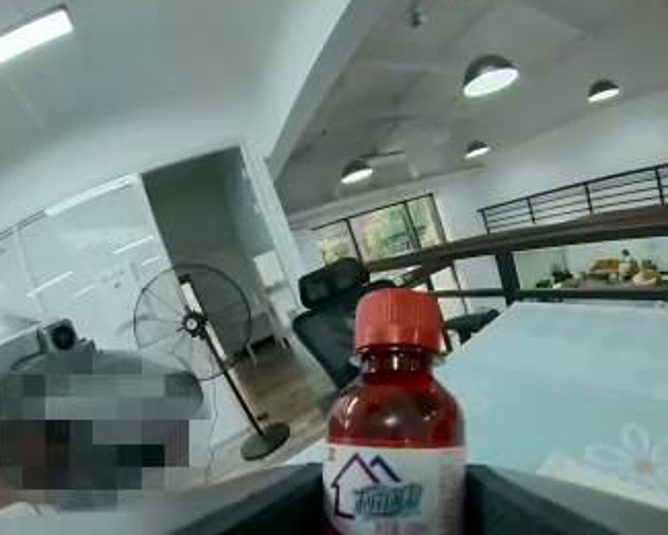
<question>farther from camera: pixel (356, 464) than pixel (426, 114)? Write 1 for yes and 0 for no.</question>
<answer>0</answer>
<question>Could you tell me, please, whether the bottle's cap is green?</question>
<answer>No, it's red.</answer>
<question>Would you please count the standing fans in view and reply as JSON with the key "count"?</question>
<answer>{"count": 1}</answer>
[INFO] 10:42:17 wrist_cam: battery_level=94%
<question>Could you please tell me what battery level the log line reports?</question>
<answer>The log line reports a battery level of 94%.</answer>
<question>At what distance from the camera does pixel (638, 175) appear? Use feet.</question>
<answer>Roughly 12.7 ft.</answer>
<question>How long would a straight line from pixel (432, 247) to the bottle @ (395, 470) be? Use feet.</question>
<answer>roughly 4.7 ft</answer>
<question>From the camera, how far is the bottle @ (395, 470)? Use feet.</question>
<answer>Maybe 0.2 ft.</answer>
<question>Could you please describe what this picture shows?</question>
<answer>A red bottle with a white label is held between dark gripper jaws in a bright indoor space, with a standing fan, a black office chair, a pale table and hanging lamps behind it.</answer>
